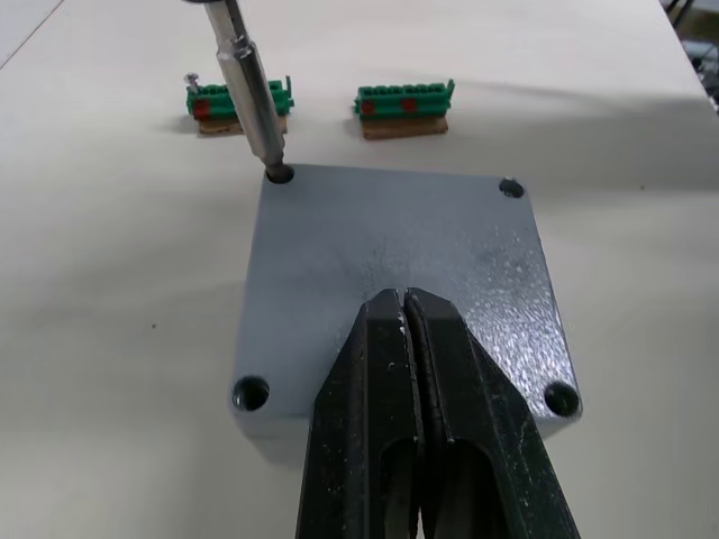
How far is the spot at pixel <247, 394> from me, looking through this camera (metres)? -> 0.087 m
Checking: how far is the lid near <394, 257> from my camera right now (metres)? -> 0.106 m
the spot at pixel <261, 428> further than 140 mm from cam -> Nope
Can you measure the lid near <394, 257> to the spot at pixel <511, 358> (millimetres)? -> 35 mm
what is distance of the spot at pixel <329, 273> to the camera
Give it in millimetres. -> 102 mm
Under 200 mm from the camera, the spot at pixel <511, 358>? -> Yep
